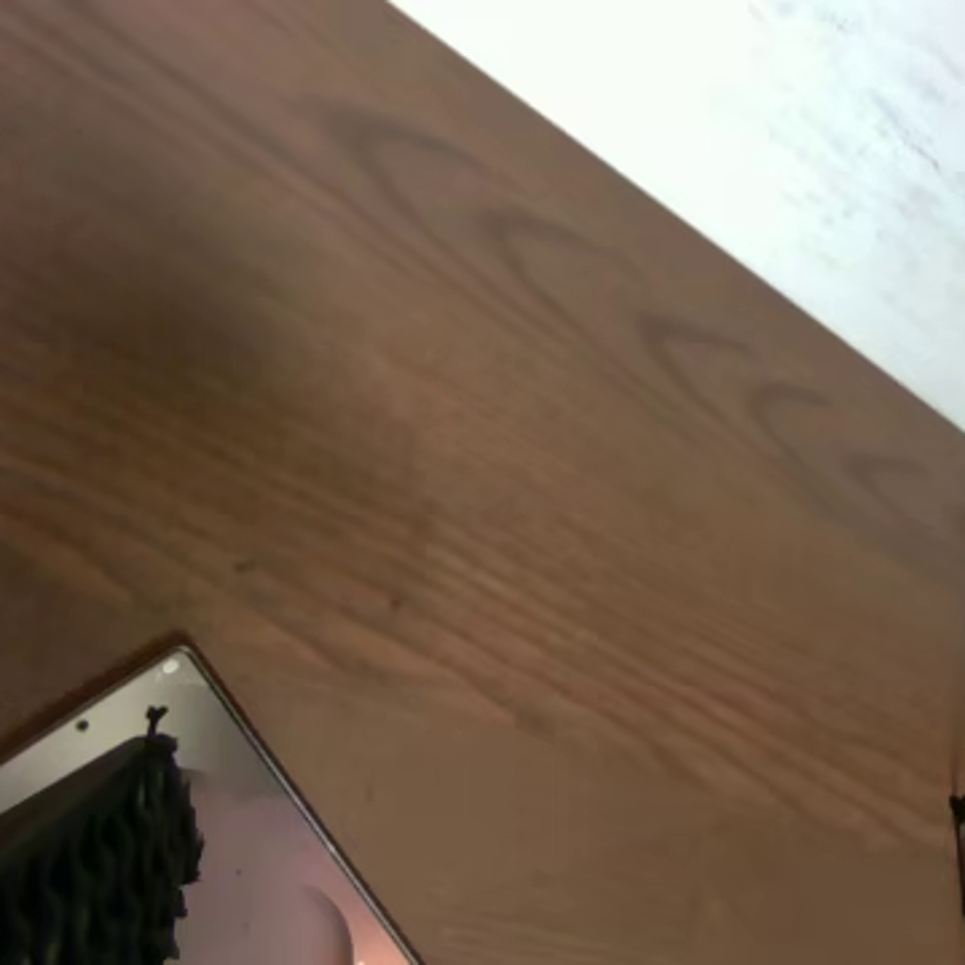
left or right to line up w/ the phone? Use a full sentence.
To line up with the phone, the gripper must shift left.
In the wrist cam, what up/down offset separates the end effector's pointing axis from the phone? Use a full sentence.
In the end effector frame, the vertical misalignment between the approach axis and the phone is 18.1 cm down.
